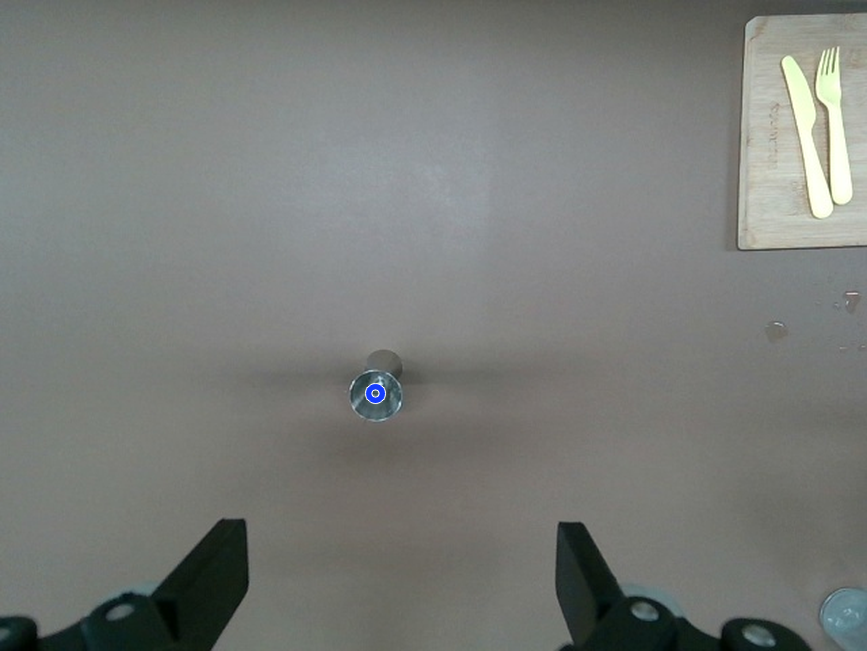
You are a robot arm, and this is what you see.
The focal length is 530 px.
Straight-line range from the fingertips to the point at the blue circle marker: 0.33 meters.
